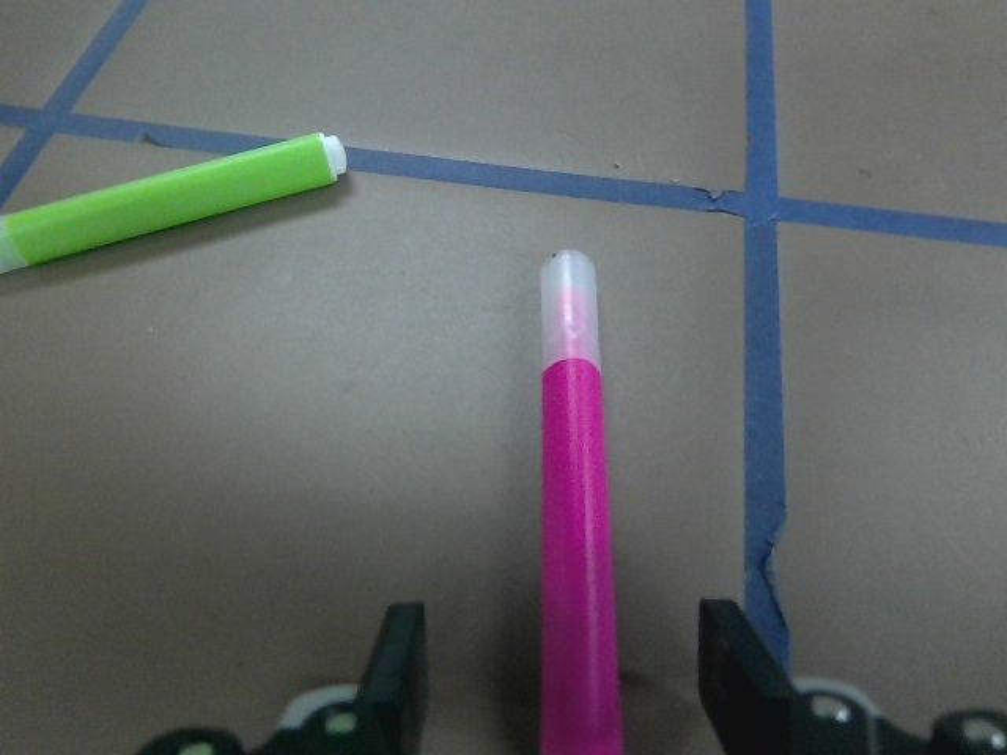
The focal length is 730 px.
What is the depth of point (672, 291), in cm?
21.1
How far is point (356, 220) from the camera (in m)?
0.23
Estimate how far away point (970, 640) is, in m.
0.16
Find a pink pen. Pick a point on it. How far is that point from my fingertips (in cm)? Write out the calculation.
Where the fingertips would meet: at (560, 641), depth ≈ 16.0 cm
Pink pen: at (582, 716), depth ≈ 14.4 cm
Ahead = object depth − fingertip depth = 14.4 − 16.0 = -1.6 cm
Right of the fingertips ≈ 0.3 cm
Down from the fingertips ≈ 0.9 cm
Total distance = √(ahead² + right² + down²) = √((-1.6)² + 0.3² + 0.9²) = 1.9 cm
